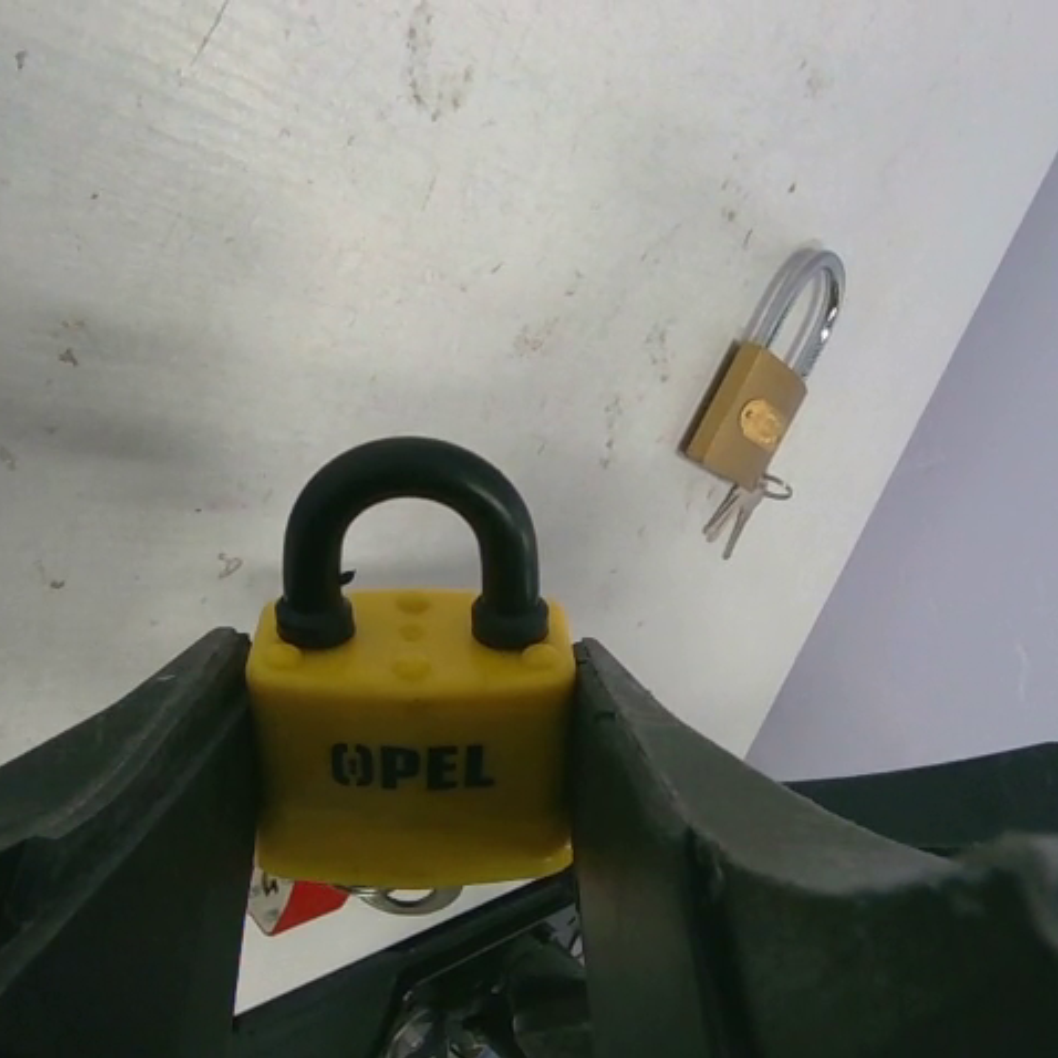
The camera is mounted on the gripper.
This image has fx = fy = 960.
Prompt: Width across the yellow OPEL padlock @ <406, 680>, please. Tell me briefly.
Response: Approximately 0.042 m.

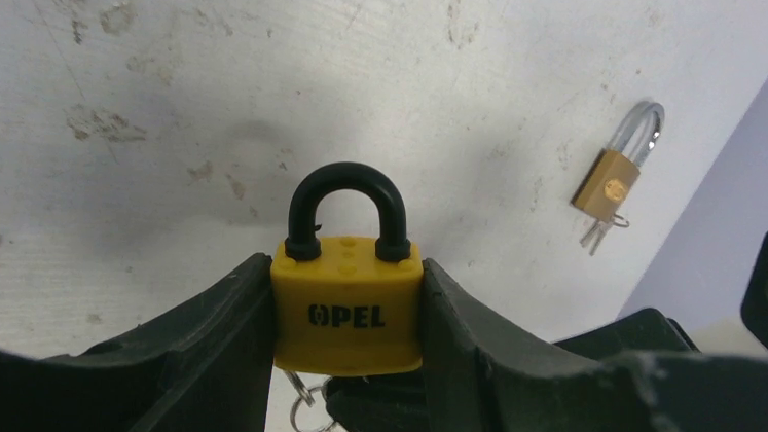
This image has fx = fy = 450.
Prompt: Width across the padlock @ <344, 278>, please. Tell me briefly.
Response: Approximately 0.042 m.

